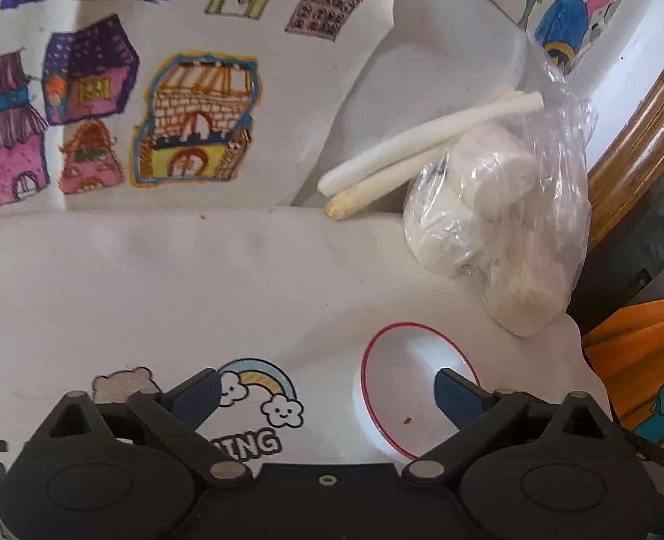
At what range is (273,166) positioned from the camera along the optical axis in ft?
0.81

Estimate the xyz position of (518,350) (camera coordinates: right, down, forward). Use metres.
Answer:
(0.185, 0.077, 0.293)

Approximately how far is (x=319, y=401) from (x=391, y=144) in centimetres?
21.2

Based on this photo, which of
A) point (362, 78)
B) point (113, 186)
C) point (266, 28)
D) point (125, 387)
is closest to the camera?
point (125, 387)

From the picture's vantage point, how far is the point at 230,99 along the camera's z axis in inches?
7.56

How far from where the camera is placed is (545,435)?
62 millimetres

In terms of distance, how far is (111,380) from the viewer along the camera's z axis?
139 mm

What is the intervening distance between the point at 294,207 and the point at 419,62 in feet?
0.52

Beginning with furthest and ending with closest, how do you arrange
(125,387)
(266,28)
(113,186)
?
(113,186), (266,28), (125,387)

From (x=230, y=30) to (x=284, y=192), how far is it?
138mm

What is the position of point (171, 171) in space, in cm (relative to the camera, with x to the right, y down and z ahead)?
(-11.1, -7.0, 21.1)

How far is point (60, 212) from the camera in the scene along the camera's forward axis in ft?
0.58

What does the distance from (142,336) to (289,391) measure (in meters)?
0.09

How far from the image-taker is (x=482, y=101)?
0.870ft

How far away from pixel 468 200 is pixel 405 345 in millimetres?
131

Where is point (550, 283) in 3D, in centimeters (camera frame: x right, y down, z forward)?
(18.8, 0.9, 24.8)

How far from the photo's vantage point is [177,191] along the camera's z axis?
225mm

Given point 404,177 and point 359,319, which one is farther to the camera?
point 404,177

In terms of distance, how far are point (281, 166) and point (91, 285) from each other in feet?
0.52

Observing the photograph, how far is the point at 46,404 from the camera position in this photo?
0.11 meters

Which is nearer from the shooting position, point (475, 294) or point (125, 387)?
point (125, 387)

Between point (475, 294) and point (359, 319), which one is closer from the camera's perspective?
point (359, 319)

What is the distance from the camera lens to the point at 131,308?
168mm
